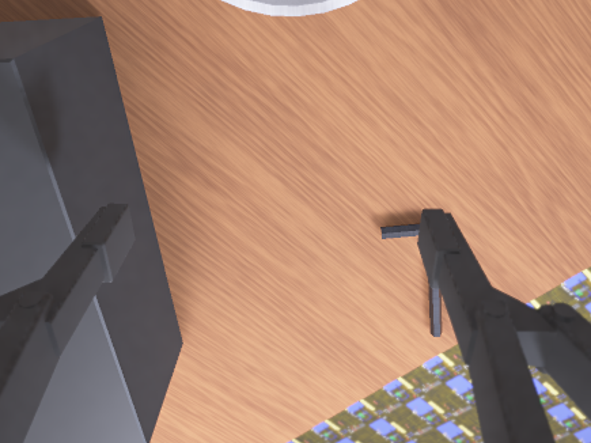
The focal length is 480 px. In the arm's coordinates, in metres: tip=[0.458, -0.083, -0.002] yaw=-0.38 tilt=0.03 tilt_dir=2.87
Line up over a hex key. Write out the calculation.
Hex key: pixel (434, 294)
Going straight down, the gripper lands at: (290, 134)
Error right in the picture ≈ 0.070 m
Error up in the picture ≈ -0.080 m
Picture right, in the arm's axes = (cos(yaw), sin(yaw)) = (cos(-0.38), sin(-0.38)) = (0.929, -0.371)
Picture up, in the arm's axes = (-sin(yaw), cos(yaw)) = (0.371, 0.929)
Move = error right * picture right + error up * picture up = 0.070 * (0.929, -0.371) + (-0.080) * (0.371, 0.929) = (0.035, -0.100) m
Target = tip + move = (0.458, -0.083) + (0.035, -0.100) = (0.493, -0.183) m
Length of the move = sqrt(0.035^2 + (-0.100)^2) = 0.106 m
Lined up already (within 0.02 m)? 0.106 >= 0.02, so no
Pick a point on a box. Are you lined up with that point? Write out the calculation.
Box: pixel (7, 203)
Going straight down, the gripper lands at: (290, 134)
Error right in the picture ≈ -0.087 m
Error up in the picture ≈ 0.001 m
Picture right, in the arm's axes = (cos(yaw), sin(yaw)) = (cos(-0.38), sin(-0.38)) = (0.929, -0.371)
Picture up, in the arm's axes = (-sin(yaw), cos(yaw)) = (0.371, 0.929)
Move = error right * picture right + error up * picture up = -0.087 * (0.929, -0.371) + 0.001 * (0.371, 0.929) = (-0.080, 0.033) m
Target = tip + move = (0.458, -0.083) + (-0.080, 0.033) = (0.378, -0.050) m
Length of the move = sqrt((-0.080)^2 + 0.033^2) = 0.087 m
Lined up (within 0.02 m)? 0.087 >= 0.02, so no
